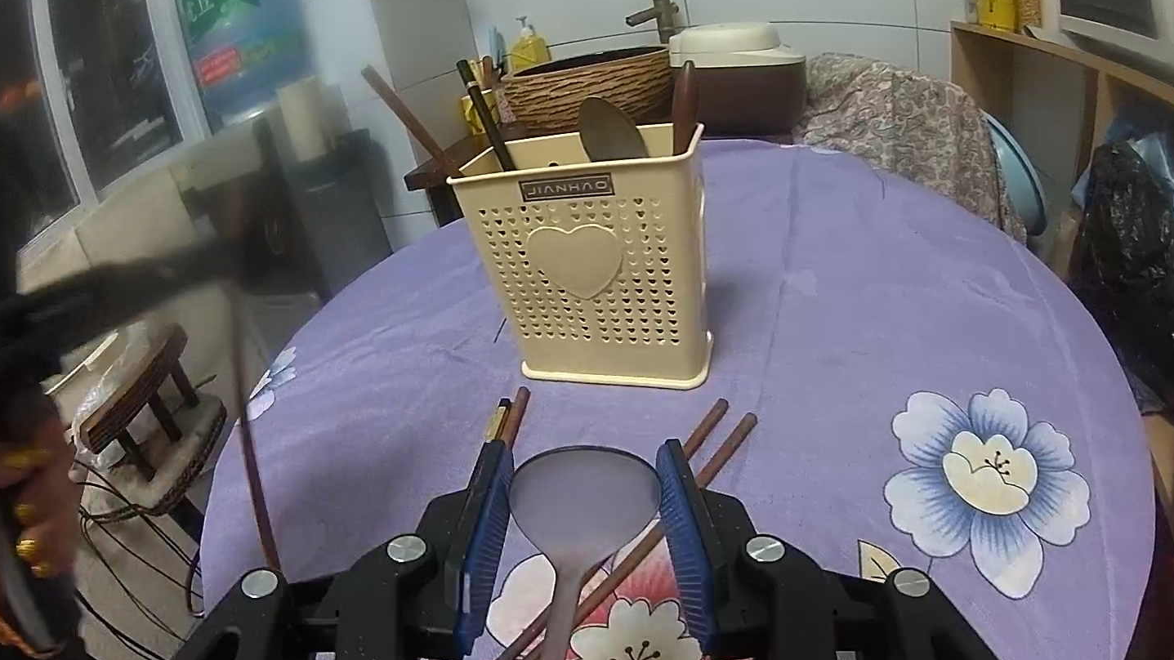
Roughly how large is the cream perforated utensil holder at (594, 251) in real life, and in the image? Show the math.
True span ≈ 16.4 cm
Edge pixels: (574, 133), (586, 381)
Span in the image = √((586 - 574)² + (381 - 133)²) = 248 px
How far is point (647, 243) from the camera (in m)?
0.26
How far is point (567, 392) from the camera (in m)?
0.34
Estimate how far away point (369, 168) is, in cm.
108.1
